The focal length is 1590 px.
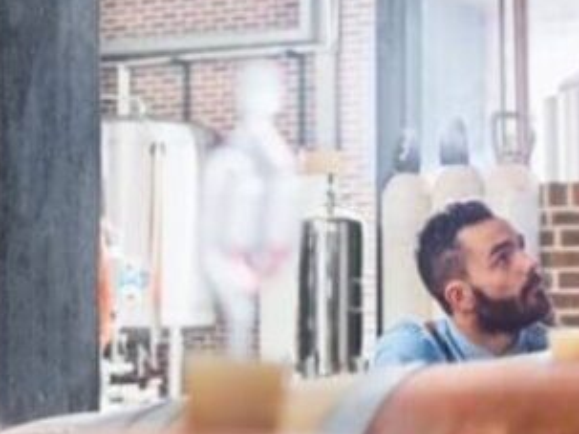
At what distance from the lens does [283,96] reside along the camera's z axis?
41.9 ft

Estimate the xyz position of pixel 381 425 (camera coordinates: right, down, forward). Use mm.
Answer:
(84, 192, 1459)

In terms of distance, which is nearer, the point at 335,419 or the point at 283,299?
the point at 335,419

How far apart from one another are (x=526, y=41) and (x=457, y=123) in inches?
35.7

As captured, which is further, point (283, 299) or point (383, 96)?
point (283, 299)

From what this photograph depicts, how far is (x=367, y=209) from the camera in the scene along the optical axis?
39.2 feet

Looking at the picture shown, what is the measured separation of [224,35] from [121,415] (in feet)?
35.1

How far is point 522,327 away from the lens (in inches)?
165

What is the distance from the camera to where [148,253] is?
38.0 ft

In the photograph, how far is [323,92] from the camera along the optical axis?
12517mm

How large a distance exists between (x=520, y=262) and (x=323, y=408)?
2.76 metres

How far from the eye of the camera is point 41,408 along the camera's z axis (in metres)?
3.79

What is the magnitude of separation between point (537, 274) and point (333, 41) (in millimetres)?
8275

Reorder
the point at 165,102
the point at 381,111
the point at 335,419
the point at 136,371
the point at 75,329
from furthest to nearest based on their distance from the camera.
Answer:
1. the point at 165,102
2. the point at 136,371
3. the point at 381,111
4. the point at 75,329
5. the point at 335,419

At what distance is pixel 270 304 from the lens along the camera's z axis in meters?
11.7

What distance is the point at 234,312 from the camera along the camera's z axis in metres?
12.3

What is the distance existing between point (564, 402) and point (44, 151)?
8.48ft

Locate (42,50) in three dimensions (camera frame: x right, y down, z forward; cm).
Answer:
(-58, -39, 384)

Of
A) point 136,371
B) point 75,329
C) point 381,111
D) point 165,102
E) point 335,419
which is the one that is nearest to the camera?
point 335,419

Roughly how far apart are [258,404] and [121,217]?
10.7 metres

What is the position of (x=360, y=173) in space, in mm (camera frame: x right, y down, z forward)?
(536, -333, 12051)

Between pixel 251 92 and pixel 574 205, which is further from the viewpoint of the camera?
pixel 251 92

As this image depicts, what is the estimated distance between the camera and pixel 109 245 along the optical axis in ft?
34.9
